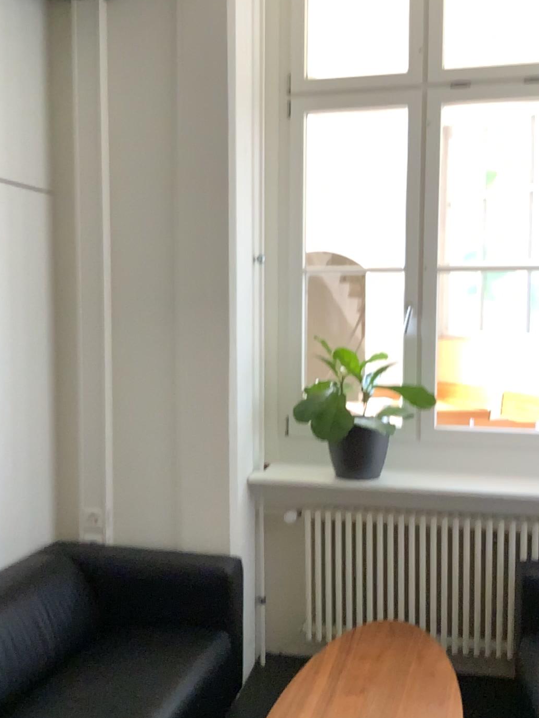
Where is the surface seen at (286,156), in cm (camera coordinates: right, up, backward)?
(8, 95, -393)

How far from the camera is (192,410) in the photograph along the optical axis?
3.51 meters

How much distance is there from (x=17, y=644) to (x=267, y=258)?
6.69 feet

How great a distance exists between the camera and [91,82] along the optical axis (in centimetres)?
346

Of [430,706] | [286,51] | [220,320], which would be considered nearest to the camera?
[430,706]

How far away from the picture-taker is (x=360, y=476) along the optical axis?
3.68 metres

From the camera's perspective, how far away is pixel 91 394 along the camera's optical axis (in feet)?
11.6

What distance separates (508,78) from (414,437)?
64.1 inches

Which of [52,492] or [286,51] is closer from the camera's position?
[52,492]

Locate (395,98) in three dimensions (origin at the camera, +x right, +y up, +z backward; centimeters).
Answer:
(57, 118, -376)

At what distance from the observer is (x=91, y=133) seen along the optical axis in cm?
348

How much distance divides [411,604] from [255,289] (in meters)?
1.59

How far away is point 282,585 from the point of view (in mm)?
3889

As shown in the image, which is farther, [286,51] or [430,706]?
[286,51]

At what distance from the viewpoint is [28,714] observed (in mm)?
2509

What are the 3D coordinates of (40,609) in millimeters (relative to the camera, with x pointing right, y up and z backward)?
(-769, -840, -2806)

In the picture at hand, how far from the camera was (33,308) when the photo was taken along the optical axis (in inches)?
137

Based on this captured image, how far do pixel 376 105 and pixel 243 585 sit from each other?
2.31 m

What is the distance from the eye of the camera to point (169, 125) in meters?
3.48

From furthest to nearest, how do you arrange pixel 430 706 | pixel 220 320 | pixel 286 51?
1. pixel 286 51
2. pixel 220 320
3. pixel 430 706

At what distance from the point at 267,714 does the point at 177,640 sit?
55cm

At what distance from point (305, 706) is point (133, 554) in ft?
3.37
